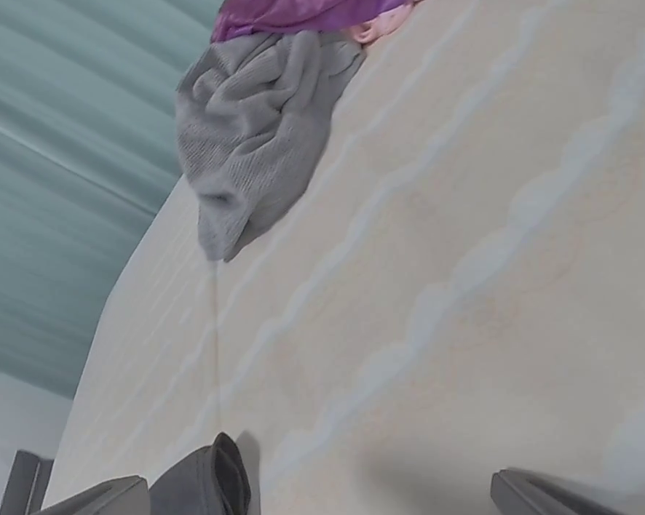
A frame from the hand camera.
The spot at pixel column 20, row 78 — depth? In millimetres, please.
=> Approximately 1168 millimetres
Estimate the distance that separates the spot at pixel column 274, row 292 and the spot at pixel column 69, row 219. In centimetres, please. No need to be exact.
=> Approximately 175 centimetres
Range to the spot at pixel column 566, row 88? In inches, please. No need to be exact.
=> Approximately 5 inches
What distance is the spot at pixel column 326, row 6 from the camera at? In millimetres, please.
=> Approximately 320 millimetres
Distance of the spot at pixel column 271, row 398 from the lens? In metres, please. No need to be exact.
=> Approximately 0.18 metres
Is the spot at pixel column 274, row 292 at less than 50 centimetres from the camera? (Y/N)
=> Y
